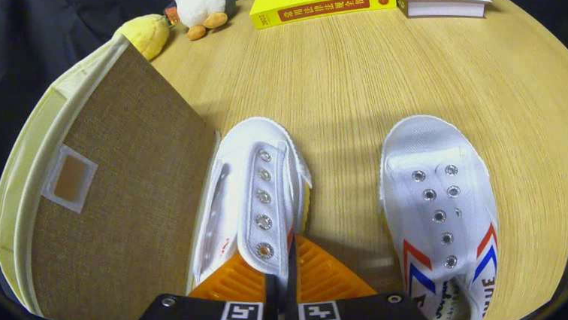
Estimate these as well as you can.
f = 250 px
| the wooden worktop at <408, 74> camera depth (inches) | 9.8 |
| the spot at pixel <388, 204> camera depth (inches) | 6.1 |
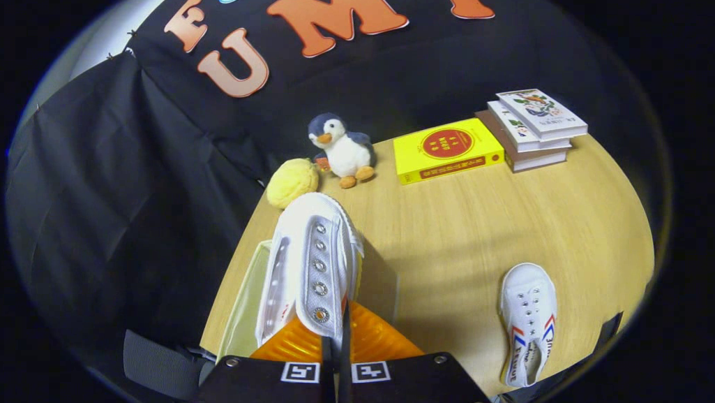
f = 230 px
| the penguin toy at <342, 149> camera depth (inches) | 23.5 |
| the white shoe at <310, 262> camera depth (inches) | 5.1 |
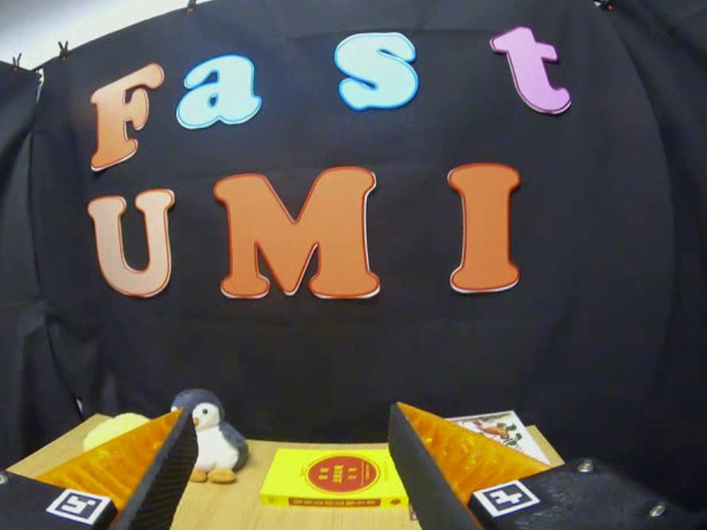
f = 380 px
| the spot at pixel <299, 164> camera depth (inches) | 32.8 |
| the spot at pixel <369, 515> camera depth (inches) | 20.0 |
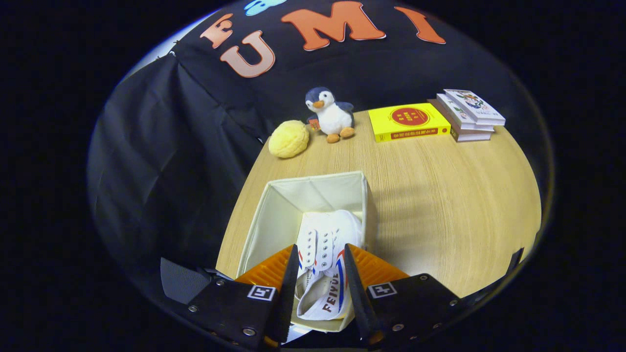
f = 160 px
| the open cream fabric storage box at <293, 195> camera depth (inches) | 12.9 |
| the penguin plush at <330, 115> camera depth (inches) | 20.0 |
